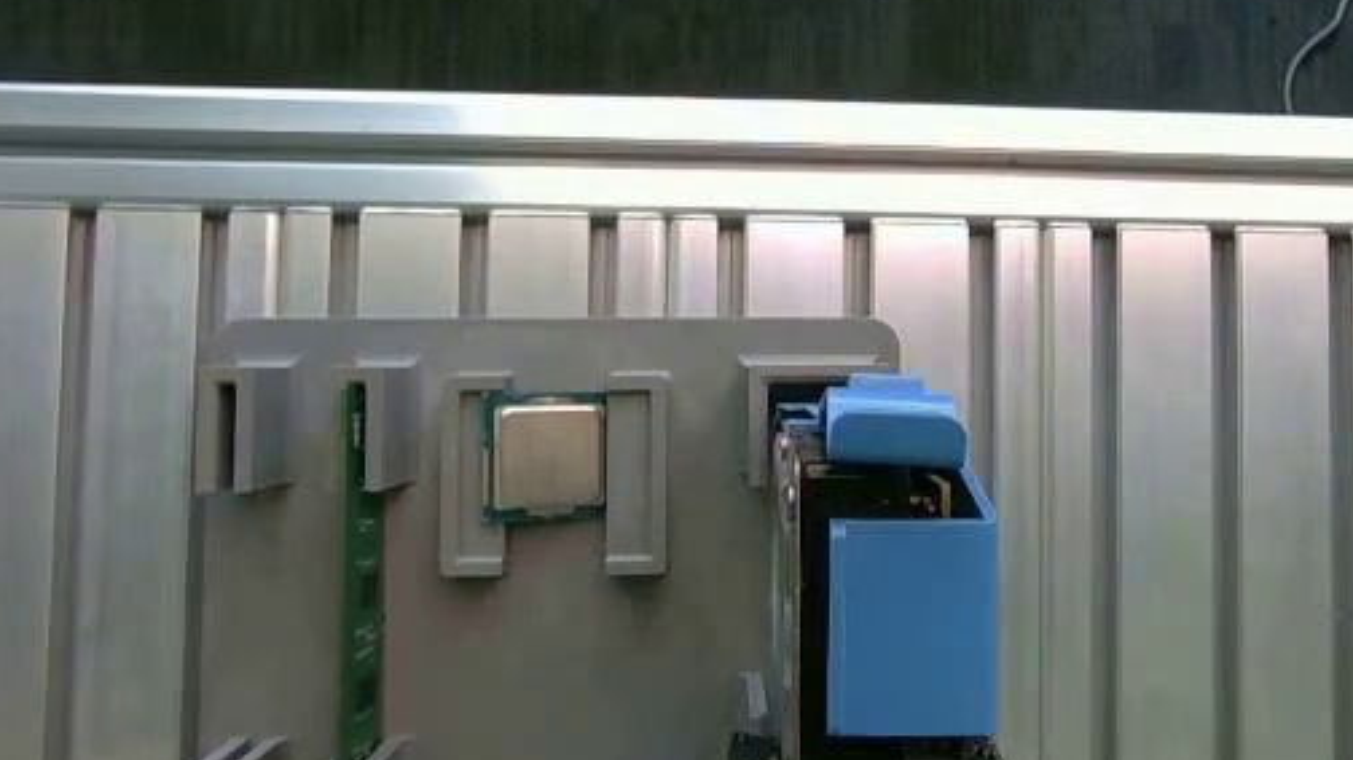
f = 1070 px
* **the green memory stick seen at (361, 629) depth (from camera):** 29 centimeters
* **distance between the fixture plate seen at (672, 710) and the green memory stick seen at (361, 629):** 9 centimeters
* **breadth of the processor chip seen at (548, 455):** 3 centimeters
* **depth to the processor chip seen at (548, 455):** 31 centimeters
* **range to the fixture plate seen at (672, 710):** 31 centimeters
